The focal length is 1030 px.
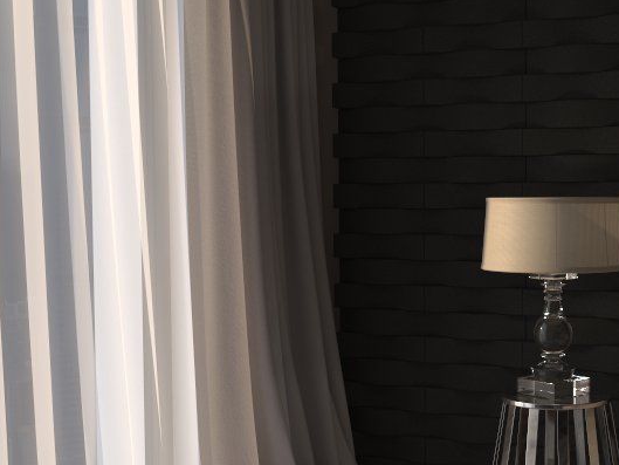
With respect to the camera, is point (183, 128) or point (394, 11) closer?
point (183, 128)

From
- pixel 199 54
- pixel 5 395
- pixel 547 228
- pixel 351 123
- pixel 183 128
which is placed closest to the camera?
pixel 5 395

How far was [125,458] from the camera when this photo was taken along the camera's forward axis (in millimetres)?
3002

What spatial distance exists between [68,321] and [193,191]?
29.2 inches

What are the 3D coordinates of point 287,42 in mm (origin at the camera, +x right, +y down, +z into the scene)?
(-76, -708, 3926)

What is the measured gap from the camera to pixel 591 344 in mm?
3648

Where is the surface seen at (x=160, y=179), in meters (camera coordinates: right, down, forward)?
(-0.44, -0.16, 3.21)

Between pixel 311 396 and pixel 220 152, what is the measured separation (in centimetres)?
102

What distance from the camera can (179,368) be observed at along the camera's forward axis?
131 inches

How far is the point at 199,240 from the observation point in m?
3.39

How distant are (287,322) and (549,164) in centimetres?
113

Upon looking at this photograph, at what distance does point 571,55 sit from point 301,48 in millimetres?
1077

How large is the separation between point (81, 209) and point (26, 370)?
43 centimetres

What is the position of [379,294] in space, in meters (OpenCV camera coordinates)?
(0.28, 0.25, 4.11)

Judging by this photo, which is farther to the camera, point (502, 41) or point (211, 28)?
point (502, 41)

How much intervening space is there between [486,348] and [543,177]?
2.27 feet

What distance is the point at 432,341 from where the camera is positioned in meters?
3.97

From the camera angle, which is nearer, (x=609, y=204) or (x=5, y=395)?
(x=5, y=395)

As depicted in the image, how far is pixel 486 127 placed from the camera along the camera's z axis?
3.83m

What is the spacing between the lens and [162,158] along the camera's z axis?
10.5ft

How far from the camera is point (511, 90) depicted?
3771 millimetres

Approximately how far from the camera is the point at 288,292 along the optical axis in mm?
3956

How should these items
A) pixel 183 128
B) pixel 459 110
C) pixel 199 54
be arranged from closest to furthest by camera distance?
pixel 199 54, pixel 183 128, pixel 459 110
